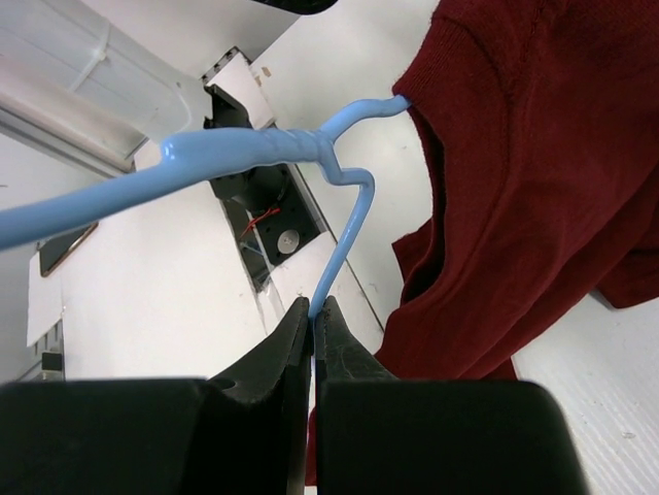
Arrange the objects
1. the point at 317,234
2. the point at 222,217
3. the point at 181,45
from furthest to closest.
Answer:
the point at 181,45 → the point at 222,217 → the point at 317,234

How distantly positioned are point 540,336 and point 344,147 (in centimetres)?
29.8

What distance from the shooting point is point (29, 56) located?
289mm

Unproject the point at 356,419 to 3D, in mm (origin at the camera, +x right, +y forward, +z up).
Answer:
(2, 32, -13)

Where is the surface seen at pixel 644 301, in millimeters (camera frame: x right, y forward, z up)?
(220, 283, -36)

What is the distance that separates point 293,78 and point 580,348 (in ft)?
1.622

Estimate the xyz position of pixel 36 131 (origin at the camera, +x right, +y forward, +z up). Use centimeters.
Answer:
(-45.9, 62.6, 18.5)

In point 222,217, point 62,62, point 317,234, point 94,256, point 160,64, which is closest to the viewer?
point 62,62

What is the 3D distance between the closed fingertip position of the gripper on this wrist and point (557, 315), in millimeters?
231

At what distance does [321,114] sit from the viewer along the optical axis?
1.747ft

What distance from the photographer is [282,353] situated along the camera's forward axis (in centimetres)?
9.2

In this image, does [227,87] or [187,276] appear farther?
[227,87]

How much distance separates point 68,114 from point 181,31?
0.234 m

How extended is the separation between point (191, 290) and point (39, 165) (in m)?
0.429

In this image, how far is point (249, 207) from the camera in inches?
19.71

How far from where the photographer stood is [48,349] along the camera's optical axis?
713 mm

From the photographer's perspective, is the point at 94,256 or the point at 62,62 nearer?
the point at 62,62

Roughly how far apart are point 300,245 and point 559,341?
0.913 feet

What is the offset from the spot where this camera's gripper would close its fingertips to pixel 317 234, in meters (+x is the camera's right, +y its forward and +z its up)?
(-0.010, 0.315, 0.037)

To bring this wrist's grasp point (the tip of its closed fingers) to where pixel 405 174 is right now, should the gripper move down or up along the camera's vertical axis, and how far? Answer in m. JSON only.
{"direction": "up", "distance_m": 0.099}

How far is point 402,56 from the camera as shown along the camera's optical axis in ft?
1.605

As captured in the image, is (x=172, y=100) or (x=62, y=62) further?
(x=172, y=100)

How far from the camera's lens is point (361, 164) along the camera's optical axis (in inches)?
18.39

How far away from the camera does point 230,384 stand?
7.2 cm

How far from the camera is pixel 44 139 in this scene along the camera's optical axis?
63.4 centimetres

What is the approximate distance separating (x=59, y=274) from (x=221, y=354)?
49.1 centimetres

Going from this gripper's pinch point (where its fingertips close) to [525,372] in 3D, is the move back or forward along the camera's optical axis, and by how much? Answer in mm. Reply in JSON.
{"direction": "forward", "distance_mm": 166}
